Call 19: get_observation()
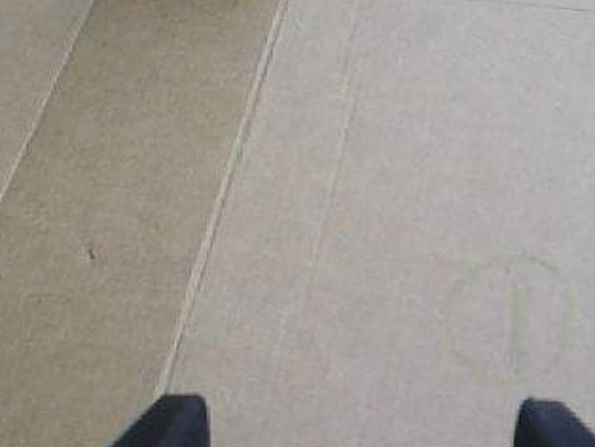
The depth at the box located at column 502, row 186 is 0.384 meters.
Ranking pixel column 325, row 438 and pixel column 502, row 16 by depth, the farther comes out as pixel column 502, row 16.
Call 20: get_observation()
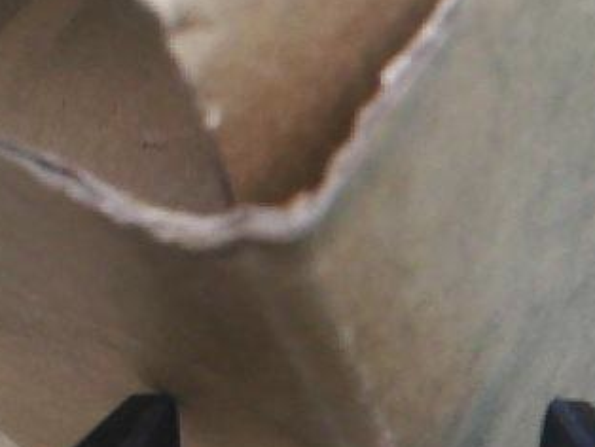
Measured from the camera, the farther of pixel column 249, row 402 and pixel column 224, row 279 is pixel column 249, row 402.
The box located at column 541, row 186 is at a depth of 0.108 meters.
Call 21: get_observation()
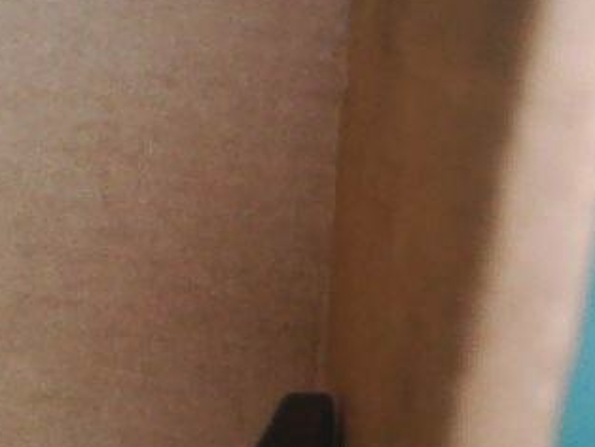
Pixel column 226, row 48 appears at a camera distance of 0.138 meters.
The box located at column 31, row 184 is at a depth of 0.144 meters.
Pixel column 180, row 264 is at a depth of 0.147 meters.
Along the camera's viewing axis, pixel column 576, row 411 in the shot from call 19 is 0.328 meters out.
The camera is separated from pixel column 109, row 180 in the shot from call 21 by 0.143 meters.
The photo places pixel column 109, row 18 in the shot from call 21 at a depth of 0.137 meters.
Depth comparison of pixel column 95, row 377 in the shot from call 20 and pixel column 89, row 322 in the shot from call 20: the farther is pixel column 95, row 377 in the shot from call 20.
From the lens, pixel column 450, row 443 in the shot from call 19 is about 0.327 meters away.
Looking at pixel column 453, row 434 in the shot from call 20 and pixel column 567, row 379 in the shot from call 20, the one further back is pixel column 567, row 379 in the shot from call 20.
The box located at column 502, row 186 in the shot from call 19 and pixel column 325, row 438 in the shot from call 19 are 0.129 meters apart.
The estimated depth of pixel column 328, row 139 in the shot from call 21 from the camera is 0.141 meters.
